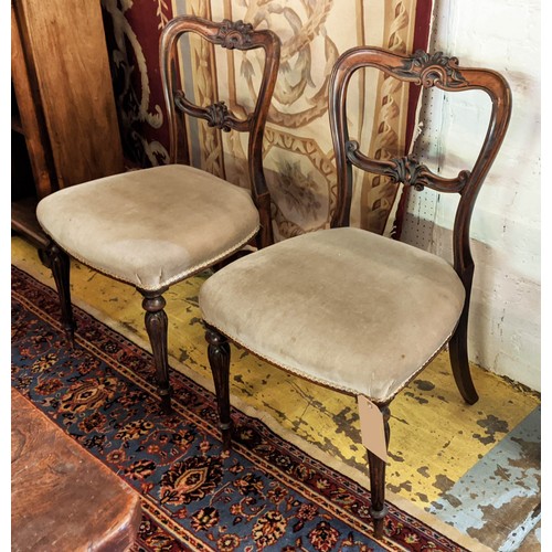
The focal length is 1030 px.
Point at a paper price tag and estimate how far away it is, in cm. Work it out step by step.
Pixel: (372, 427)
Endpoints: (362, 395), (383, 460)
Span in pixels = √((383 - 362)² + (460 - 395)²) = 68 px
Actual span ≈ 12.6 cm
Depth = focal length · actual span / span in pixels = 1030 · 12.6 / 68 = 190.9 cm
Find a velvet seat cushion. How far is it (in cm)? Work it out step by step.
Pixel: (338, 307)
Endpoints: (199, 298), (457, 318)
Span in pixels = √((457 - 199)² + (318 - 298)²) = 259 px
Actual span ≈ 50.1 cm
Depth = focal length · actual span / span in pixels = 1030 · 50.1 / 259 = 199.2 cm
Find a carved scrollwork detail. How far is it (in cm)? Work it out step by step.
Pixel: (406, 171)
Endpoints: (346, 154), (464, 187)
Span in pixels = √((464 - 346)² + (187 - 154)²) = 123 px
Actual span ≈ 25.4 cm
Depth = focal length · actual span / span in pixels = 1030 · 25.4 / 123 = 212.7 cm
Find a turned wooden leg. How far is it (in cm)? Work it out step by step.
Pixel: (379, 481)
Endpoints: (377, 538), (382, 406)
Span in pixels = √((382 - 377)² + (538 - 406)²) = 132 px
Actual span ≈ 25.3 cm
Depth = focal length · actual span / span in pixels = 1030 · 25.3 / 132 = 197.4 cm
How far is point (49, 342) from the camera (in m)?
2.702
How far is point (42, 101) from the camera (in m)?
2.856
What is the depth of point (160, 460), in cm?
228.1
